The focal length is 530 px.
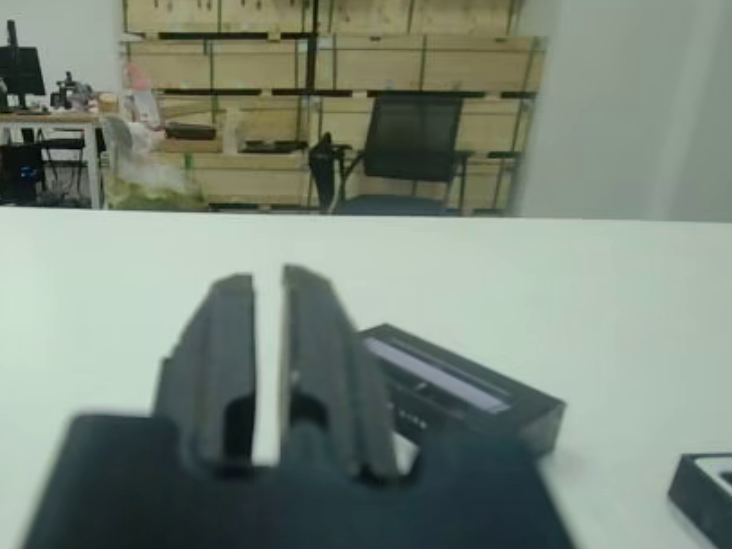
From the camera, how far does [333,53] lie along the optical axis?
2.852 m

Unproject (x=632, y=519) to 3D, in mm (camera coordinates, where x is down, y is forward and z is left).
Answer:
(92, 213, -99)

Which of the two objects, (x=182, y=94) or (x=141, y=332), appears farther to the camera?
(x=182, y=94)

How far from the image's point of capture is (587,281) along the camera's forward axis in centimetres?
51.5

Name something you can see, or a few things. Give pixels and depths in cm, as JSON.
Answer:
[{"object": "lid", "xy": [473, 395], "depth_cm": 24.3}]

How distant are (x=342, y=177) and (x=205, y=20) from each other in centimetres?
116.6

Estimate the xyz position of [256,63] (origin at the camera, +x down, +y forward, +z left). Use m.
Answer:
(-1.115, 2.882, 0.585)

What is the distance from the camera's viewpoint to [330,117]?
9.213ft

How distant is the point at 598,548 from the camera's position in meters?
0.196

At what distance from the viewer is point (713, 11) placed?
2.586 m

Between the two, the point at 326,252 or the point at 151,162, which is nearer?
the point at 326,252

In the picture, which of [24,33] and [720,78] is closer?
[720,78]

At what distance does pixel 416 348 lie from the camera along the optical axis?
0.283m

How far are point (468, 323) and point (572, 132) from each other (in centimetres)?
258.1

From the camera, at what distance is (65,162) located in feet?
11.209

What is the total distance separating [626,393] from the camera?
317 mm

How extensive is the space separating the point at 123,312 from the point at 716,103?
2.940 meters

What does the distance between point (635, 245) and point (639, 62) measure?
2349mm
